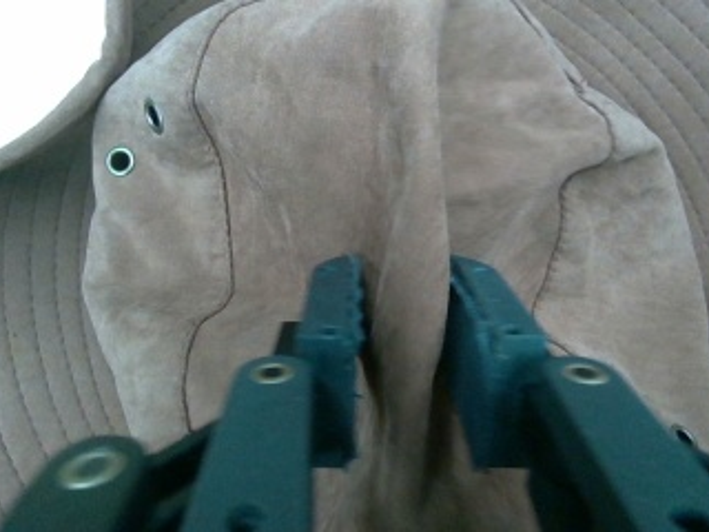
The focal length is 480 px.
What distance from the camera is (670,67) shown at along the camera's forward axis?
0.18 meters

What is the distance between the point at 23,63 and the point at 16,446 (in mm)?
146

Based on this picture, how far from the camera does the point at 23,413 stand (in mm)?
179

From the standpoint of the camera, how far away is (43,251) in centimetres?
18.2

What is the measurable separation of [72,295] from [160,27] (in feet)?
0.36

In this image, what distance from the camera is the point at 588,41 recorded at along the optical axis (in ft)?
0.60

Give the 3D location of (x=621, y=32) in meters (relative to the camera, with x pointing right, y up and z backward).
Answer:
(0.103, 0.090, -0.183)

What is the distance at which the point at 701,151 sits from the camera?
6.97 inches

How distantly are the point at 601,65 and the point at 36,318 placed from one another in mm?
234

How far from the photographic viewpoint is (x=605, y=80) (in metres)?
0.18

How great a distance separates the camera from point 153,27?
0.19 metres

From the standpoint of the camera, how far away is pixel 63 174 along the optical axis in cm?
18.3

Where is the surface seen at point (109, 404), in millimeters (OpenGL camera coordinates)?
(-91, -52, -179)

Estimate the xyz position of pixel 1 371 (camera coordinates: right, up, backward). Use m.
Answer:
(-0.133, -0.040, -0.180)

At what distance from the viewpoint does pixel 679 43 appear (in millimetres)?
181

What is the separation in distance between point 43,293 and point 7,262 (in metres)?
0.02
